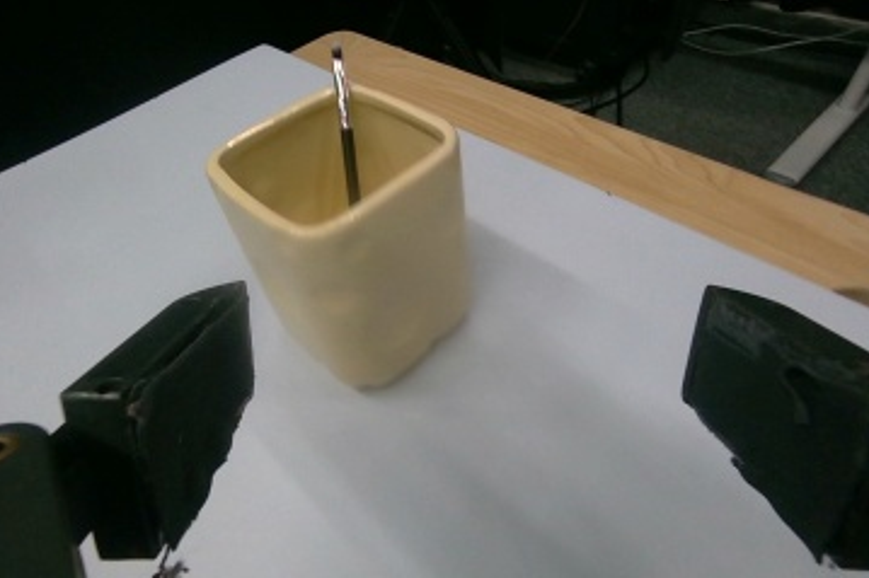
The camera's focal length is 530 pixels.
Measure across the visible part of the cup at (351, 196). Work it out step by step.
Real size ≈ 12.8 cm
Opposite edges: (303, 100), (428, 349)
Size in pixels = √((428 − 303)² + (349 − 100)²) = 279 px
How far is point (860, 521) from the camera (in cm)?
6.3
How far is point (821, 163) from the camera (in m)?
1.233
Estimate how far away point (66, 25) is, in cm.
66.9
